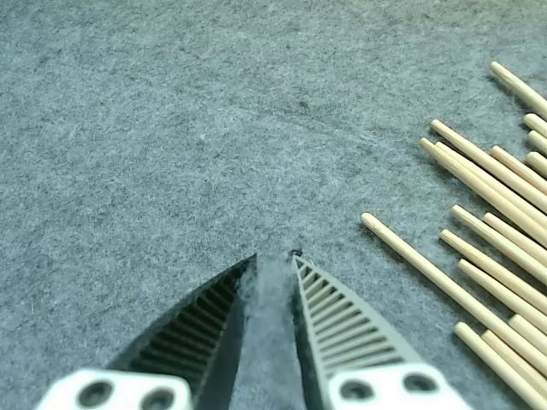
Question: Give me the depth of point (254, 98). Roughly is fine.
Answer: approx. 23 cm

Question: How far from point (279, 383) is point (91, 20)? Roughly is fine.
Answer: approx. 29 cm

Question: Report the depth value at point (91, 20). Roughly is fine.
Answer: approx. 30 cm

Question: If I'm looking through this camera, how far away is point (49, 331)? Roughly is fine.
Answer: approx. 19 cm

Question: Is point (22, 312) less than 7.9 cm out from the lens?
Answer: no

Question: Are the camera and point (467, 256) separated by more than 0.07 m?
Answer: yes

